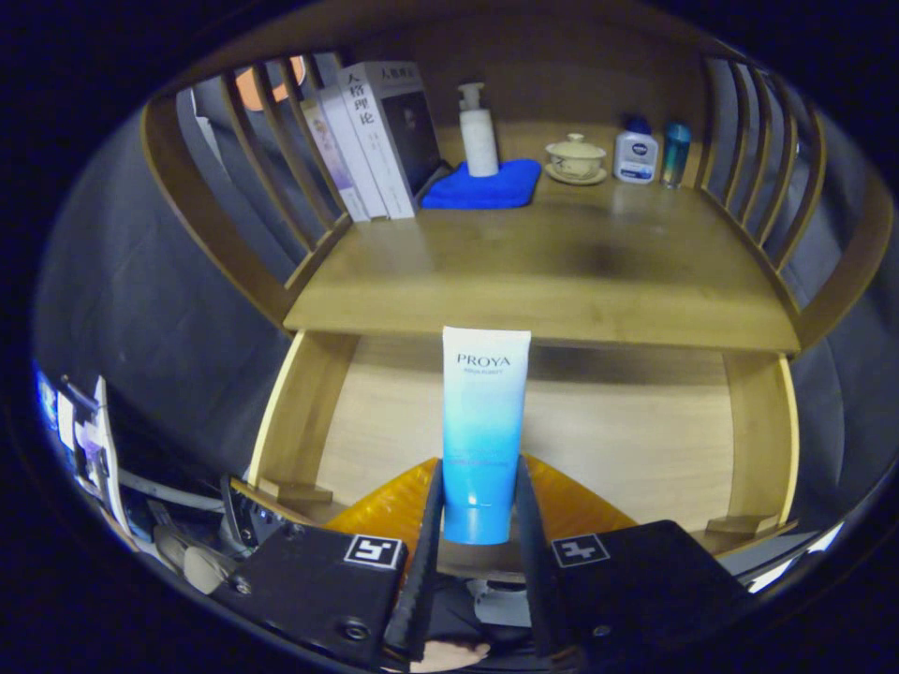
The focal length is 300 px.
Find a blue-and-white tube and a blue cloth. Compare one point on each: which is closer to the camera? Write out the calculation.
Blue-and-white tube: pixel (483, 431), depth ≈ 11.8 cm
Blue cloth: pixel (484, 187), depth ≈ 34.9 cm
Compare the depths: 11.8 < 34.9
Closer: blue-and-white tube
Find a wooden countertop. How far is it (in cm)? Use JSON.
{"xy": [569, 272], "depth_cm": 25.4}
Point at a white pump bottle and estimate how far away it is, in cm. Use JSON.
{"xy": [478, 130], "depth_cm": 31.3}
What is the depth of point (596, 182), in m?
0.35
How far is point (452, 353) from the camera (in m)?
0.12
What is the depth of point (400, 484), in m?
0.11
